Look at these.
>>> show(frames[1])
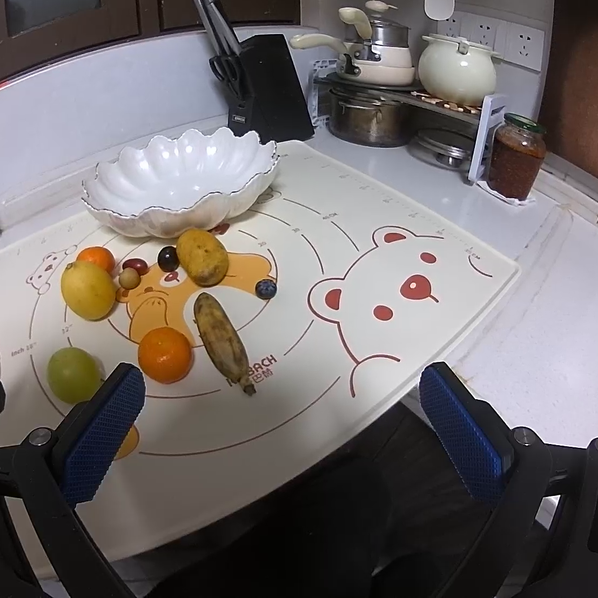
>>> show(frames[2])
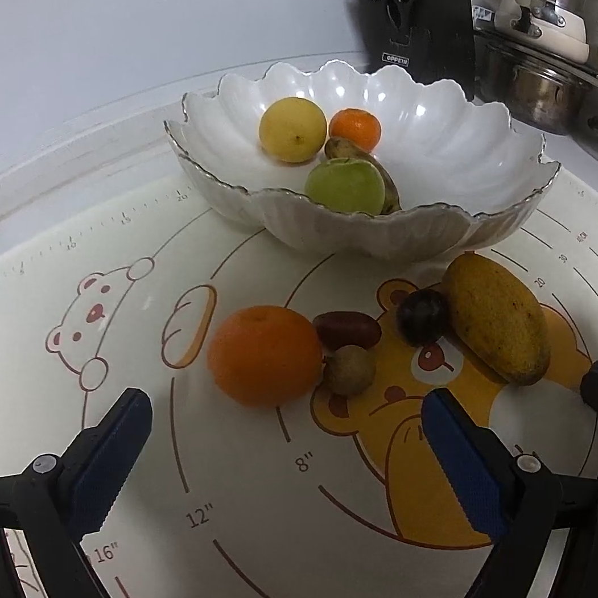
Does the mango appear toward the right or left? Right.
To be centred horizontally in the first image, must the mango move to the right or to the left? Right.
